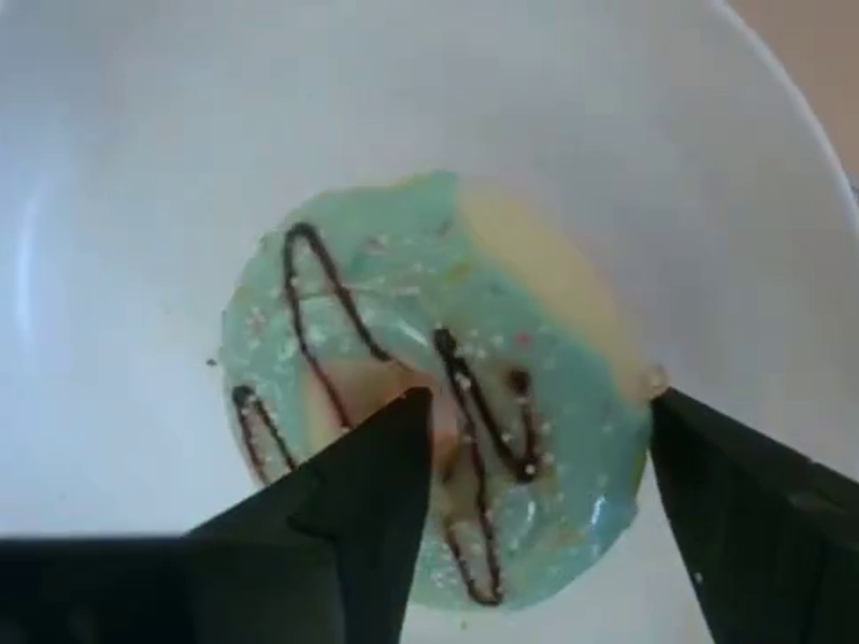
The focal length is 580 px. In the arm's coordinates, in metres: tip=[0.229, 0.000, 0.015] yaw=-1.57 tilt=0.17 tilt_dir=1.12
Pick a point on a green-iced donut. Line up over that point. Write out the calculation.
Green-iced donut: pixel (437, 430)
Going straight down, the gripper lands at: (553, 420)
Error right in the image ≈ -0.019 m
Error up in the image ≈ 0.003 m
Image right, in the arm's axes = (cos(yaw), sin(yaw)) = (cos(-1.57), sin(-1.57)) = (0.001, -1.000)
Image up, in the arm's axes = (-sin(yaw), cos(yaw)) = (1.000, 0.001)
Move = error right × image right + error up × image up = -0.019 × (0.001, -1.000) + 0.003 × (1.000, 0.001) = (0.003, 0.019) m
New position = tip + move = (0.229, 0.000) + (0.003, 0.019) = (0.232, 0.019) m
Distance to move = √(0.003² + 0.019²) = 0.019 m
Already lined up (within 0.02 m)? 0.019 < 0.02, so yes
